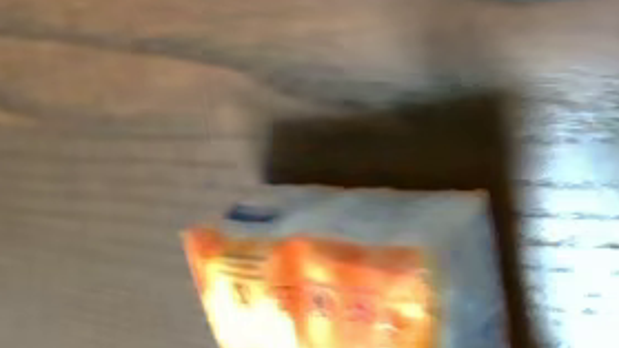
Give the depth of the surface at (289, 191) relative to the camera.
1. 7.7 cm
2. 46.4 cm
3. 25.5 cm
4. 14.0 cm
4. 14.0 cm
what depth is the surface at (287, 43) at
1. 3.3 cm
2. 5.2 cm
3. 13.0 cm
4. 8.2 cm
3. 13.0 cm
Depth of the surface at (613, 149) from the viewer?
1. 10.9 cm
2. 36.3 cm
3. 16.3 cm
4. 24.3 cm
1. 10.9 cm
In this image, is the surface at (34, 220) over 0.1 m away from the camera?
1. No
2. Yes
2. Yes
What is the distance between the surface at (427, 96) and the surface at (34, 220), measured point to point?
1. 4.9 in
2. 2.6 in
1. 4.9 in
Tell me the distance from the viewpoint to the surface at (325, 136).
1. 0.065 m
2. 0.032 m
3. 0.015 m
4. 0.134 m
4. 0.134 m
